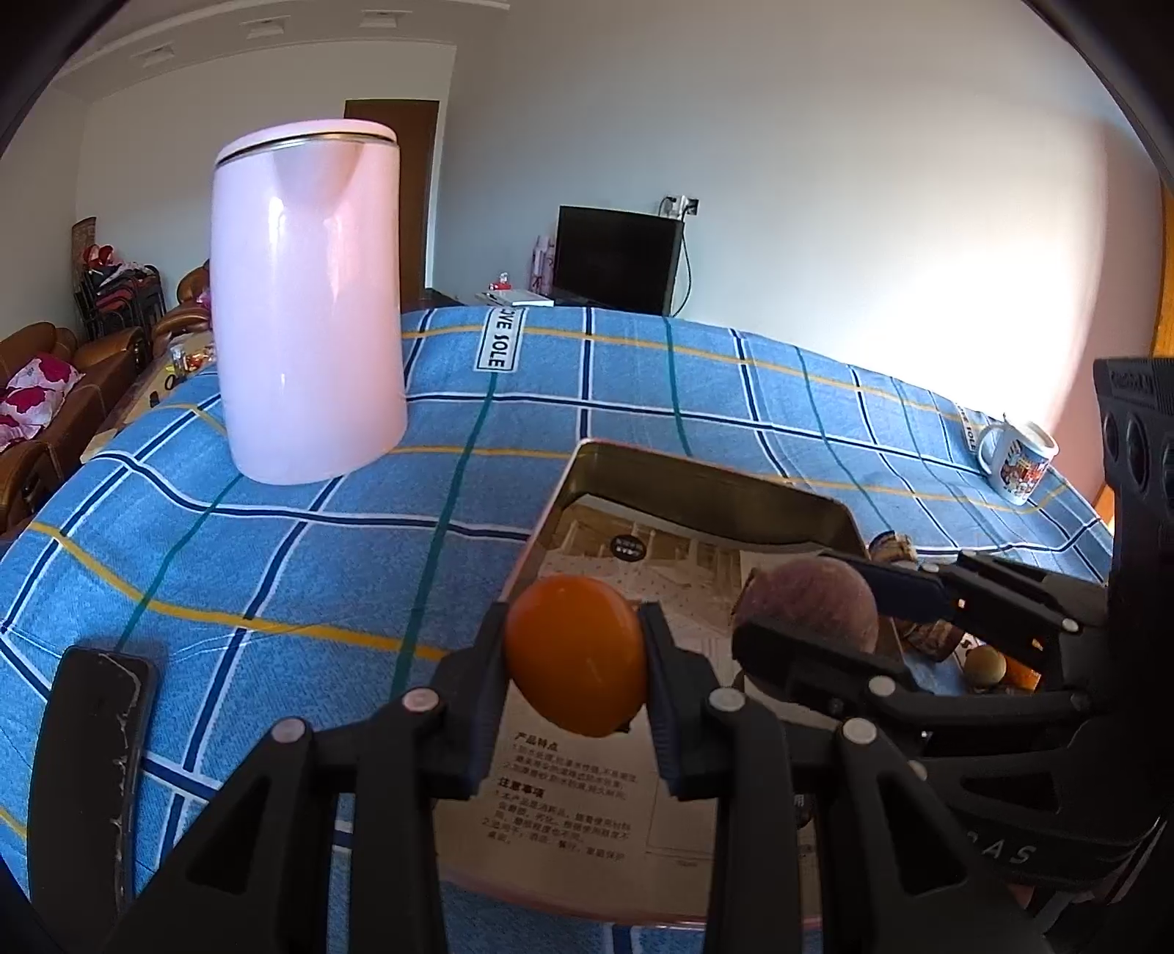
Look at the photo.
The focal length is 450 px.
If a tool sweeps the tall pink kettle rightward in the camera image, does the tall pink kettle get closer to the small orange fruit at (577, 660)?
(a) yes
(b) no
Answer: (a) yes
Which way must the camera pan, right or left, for the tall pink kettle to arrive at the middle of the frame?
(a) left
(b) right
Answer: (a) left
Suppose the wrist-camera picture is spun 180 degrees. Of the tall pink kettle or the small orange fruit at (577, 660), which ends up closer to the image's bottom?
(a) the tall pink kettle
(b) the small orange fruit
Answer: (a) the tall pink kettle
